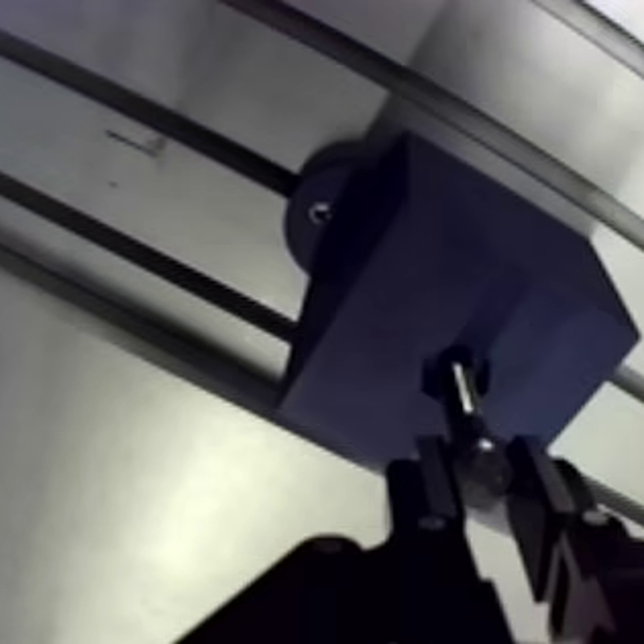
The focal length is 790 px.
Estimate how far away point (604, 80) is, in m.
0.228
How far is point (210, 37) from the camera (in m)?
0.230
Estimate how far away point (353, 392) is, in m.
0.214
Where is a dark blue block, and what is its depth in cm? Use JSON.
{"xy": [447, 267], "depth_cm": 19.3}
